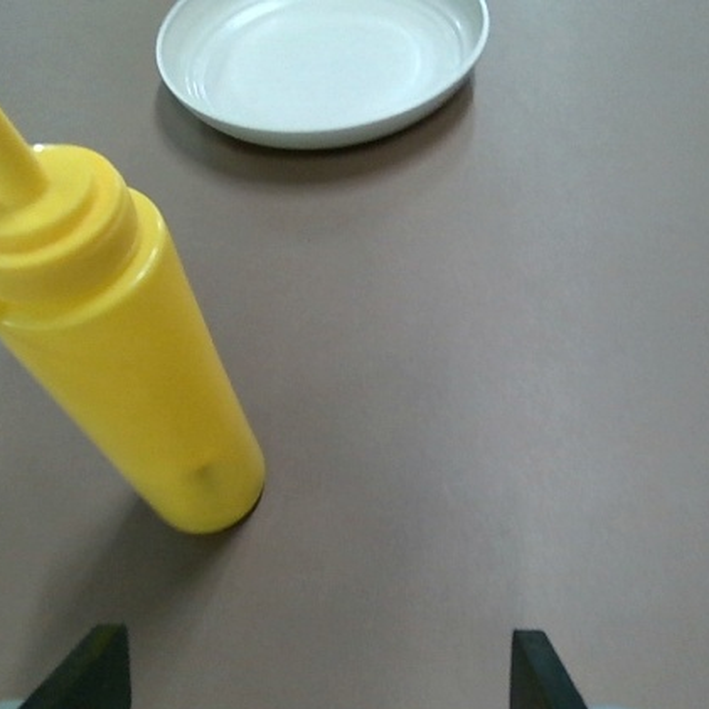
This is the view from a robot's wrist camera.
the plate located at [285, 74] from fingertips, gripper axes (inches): left: 2, then up: 9, then forward: 10
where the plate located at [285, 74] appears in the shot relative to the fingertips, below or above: above
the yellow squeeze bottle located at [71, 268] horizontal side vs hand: left
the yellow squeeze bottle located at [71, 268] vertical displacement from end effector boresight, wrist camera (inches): up: 4
